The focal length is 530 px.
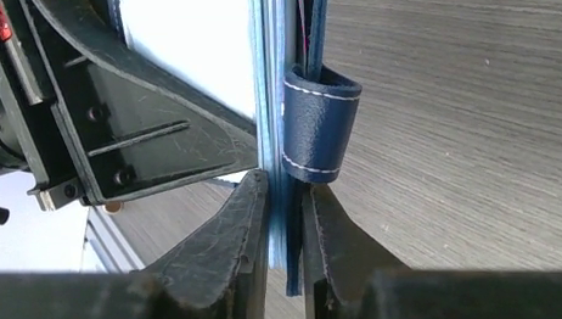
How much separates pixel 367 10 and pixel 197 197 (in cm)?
26.9

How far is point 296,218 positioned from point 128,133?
11.2cm

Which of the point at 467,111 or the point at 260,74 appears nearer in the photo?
the point at 260,74

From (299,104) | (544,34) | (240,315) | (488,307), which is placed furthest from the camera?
(544,34)

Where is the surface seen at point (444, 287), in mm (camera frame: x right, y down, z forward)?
(11, 8, 34)

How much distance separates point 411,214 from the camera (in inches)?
11.91

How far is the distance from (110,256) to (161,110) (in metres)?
0.571

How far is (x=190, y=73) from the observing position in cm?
17.6

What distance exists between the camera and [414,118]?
0.302 metres

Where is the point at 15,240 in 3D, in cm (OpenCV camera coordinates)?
(-37.6, 11.3, 76.1)

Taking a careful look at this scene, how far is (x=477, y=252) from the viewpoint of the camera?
267 millimetres

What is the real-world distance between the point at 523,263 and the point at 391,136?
0.345 feet

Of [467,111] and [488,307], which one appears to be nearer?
[488,307]

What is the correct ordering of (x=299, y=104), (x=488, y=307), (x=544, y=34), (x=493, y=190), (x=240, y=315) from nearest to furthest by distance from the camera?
(x=488, y=307) < (x=240, y=315) < (x=299, y=104) < (x=544, y=34) < (x=493, y=190)

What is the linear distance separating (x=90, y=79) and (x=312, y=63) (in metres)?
0.128

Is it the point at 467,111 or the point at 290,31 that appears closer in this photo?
the point at 290,31

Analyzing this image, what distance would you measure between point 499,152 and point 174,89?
6.56 inches

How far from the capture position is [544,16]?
23.9cm

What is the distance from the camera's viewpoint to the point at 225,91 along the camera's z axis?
168 millimetres

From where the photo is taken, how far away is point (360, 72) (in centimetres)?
34.0

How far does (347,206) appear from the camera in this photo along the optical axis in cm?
34.8

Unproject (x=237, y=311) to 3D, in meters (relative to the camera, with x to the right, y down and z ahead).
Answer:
(-0.006, 0.020, 0.073)

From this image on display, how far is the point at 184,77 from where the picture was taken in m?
0.179
